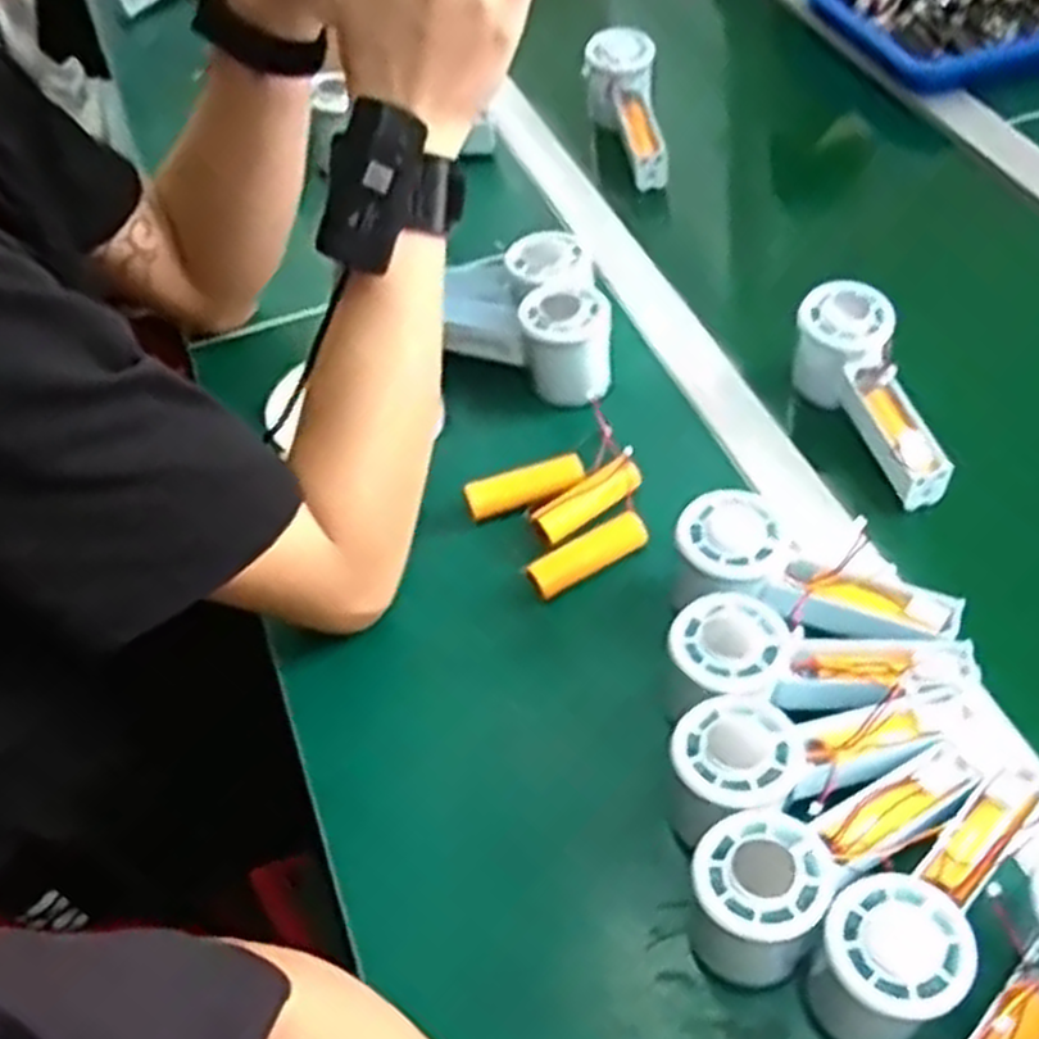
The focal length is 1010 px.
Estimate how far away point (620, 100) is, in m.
0.830
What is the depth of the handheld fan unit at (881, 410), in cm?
63.2
